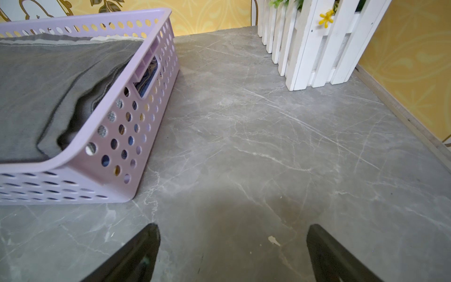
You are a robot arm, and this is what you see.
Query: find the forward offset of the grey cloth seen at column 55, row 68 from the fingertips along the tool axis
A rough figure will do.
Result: approx. 5 inches
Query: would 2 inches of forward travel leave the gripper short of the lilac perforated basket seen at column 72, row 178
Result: no
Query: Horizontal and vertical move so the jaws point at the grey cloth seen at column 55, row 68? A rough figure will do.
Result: 8 inches left and 3 inches up
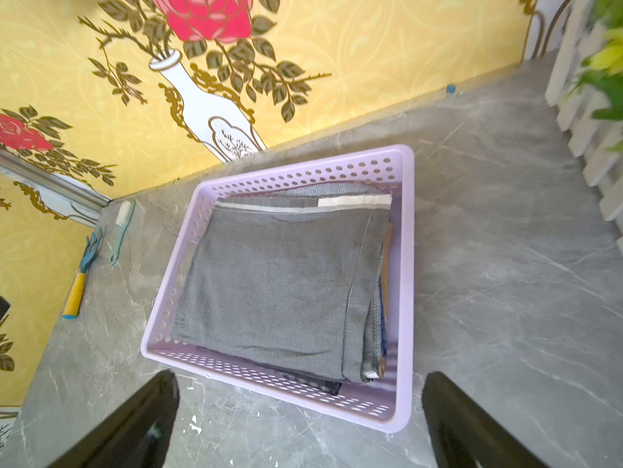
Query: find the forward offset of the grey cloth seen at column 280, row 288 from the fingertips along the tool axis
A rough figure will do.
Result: approx. 7 inches
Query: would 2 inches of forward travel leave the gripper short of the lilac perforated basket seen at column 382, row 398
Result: yes
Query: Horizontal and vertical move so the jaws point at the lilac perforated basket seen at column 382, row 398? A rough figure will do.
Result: 4 inches right and 7 inches down
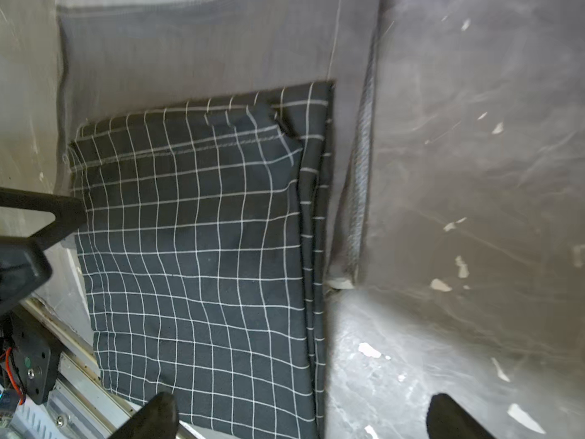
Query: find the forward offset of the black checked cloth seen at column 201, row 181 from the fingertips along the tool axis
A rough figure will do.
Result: approx. 5 inches
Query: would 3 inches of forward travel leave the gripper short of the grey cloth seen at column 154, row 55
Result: yes
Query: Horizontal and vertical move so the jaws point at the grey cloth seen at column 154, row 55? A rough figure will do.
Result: 4 inches left and 4 inches up
